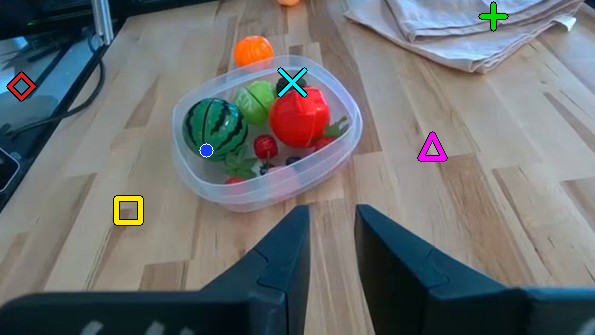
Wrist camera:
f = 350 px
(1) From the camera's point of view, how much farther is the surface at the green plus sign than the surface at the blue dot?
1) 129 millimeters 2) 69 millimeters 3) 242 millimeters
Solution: 1)
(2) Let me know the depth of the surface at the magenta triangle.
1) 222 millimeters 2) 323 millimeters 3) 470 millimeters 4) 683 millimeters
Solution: 2)
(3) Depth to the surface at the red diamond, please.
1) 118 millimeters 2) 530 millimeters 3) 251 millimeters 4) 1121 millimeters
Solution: 2)
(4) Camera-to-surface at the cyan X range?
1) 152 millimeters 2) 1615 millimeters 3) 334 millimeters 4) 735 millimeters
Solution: 3)
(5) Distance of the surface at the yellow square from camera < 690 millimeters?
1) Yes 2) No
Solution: 1)
